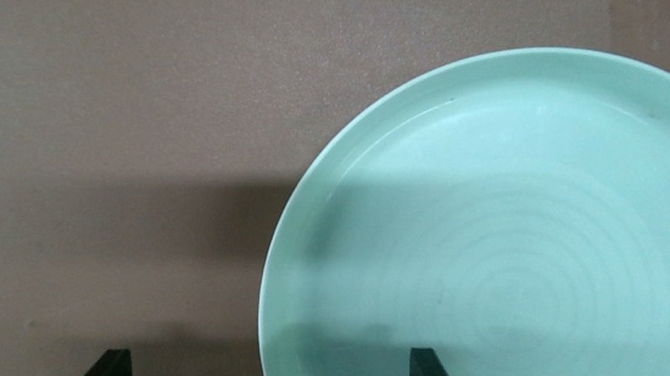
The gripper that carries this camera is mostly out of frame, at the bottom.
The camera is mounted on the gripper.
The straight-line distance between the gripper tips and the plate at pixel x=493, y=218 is 3.7 inches.
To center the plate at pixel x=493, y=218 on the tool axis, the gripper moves 3.1 inches to the right and 1.9 inches up.
